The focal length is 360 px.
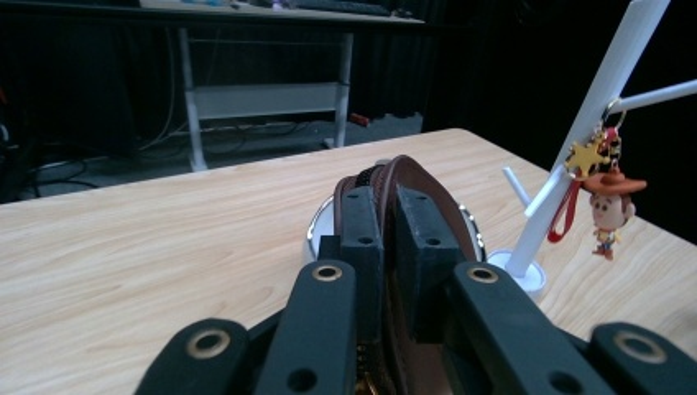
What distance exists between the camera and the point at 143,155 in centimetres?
178.9

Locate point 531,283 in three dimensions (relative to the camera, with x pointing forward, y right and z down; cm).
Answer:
(34.7, 17.9, 8.4)

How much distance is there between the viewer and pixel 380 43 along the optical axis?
2116mm

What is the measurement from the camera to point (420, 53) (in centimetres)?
232.0

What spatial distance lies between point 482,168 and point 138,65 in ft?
5.266

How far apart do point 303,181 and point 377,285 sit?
1.367ft

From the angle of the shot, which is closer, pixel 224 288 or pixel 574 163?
pixel 574 163

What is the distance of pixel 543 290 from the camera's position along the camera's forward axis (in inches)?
14.23

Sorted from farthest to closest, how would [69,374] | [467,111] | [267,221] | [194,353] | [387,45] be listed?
[387,45]
[467,111]
[267,221]
[69,374]
[194,353]

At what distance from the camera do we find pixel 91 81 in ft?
4.368

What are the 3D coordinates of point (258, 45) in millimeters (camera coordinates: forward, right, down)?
(1639, -414, -703)

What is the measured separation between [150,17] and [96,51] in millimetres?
413

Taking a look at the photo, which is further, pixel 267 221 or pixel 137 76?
pixel 137 76

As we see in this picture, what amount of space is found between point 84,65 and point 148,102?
14.86 inches

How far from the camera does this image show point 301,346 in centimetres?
5.3

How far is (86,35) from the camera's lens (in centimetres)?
123.2

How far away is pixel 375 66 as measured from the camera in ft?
7.203
